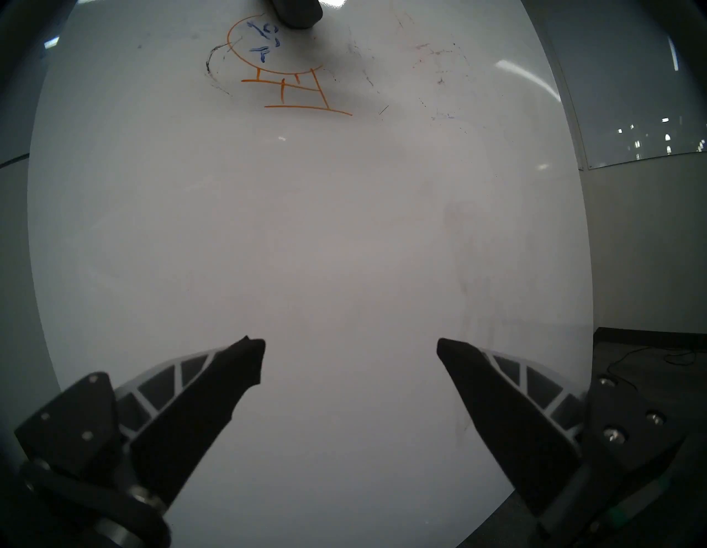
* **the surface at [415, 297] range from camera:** 35.9 cm
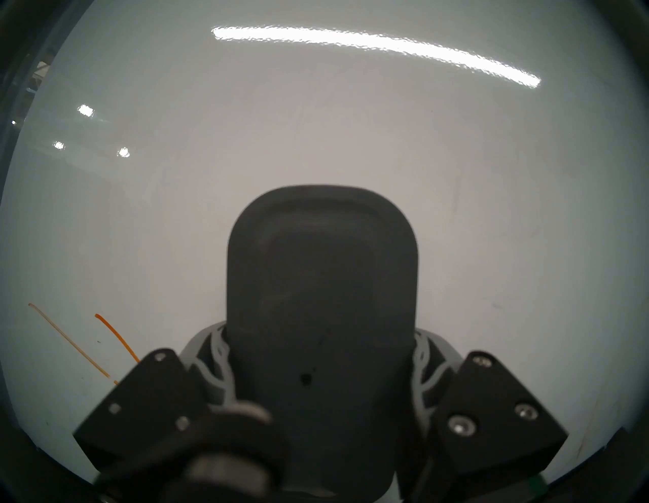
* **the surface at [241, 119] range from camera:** 20.1 cm
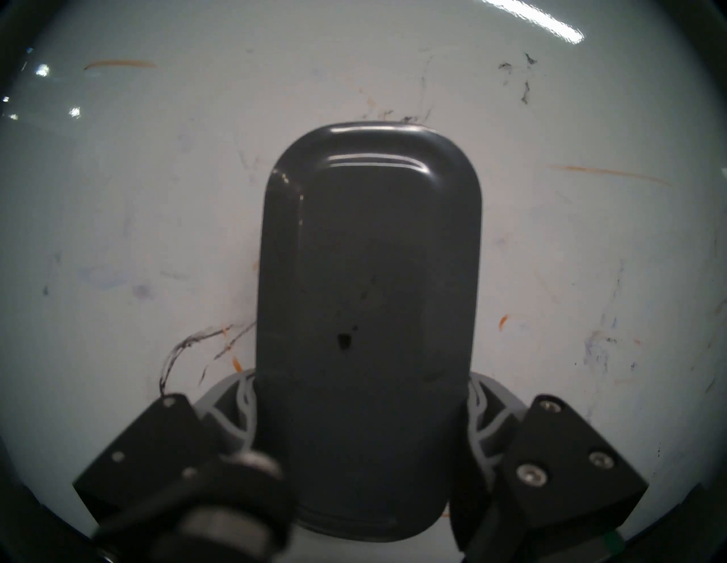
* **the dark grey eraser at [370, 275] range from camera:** 8.4 cm
